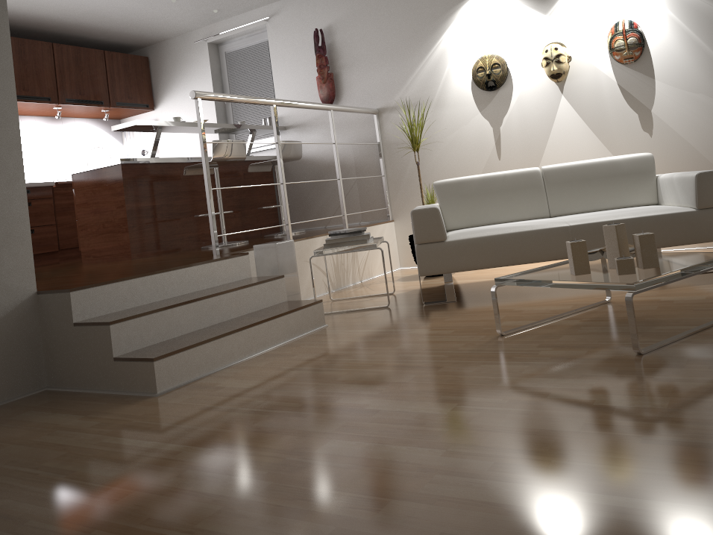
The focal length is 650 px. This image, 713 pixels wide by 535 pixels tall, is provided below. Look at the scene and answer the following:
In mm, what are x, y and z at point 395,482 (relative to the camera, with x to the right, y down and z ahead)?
(93, 501, 1648)

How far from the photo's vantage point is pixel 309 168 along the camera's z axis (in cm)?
645

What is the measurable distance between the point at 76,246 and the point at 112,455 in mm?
5013

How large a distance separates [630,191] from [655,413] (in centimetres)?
272

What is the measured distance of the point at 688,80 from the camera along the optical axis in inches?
180

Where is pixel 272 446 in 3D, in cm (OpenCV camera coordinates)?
(-24, 51, 200)

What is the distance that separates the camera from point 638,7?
15.2ft

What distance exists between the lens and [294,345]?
337 centimetres

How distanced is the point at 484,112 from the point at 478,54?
0.49 metres

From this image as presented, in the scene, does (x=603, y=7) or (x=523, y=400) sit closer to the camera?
(x=523, y=400)

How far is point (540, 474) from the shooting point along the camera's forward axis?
5.19ft

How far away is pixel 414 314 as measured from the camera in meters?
3.75

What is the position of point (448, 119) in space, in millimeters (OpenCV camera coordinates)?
(807, -1284, 5591)

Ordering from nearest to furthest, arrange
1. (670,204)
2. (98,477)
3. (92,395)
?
1. (98,477)
2. (92,395)
3. (670,204)

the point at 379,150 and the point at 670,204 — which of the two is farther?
the point at 379,150

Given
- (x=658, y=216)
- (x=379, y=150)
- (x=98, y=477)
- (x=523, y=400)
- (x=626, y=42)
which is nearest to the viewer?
(x=98, y=477)

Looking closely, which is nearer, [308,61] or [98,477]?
[98,477]

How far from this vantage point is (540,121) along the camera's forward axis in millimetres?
5182

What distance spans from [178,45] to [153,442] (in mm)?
5988

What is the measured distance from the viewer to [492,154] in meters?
5.44

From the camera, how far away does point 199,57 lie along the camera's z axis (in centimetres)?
700

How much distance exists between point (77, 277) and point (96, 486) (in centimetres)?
209

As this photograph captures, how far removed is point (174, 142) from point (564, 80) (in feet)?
14.5
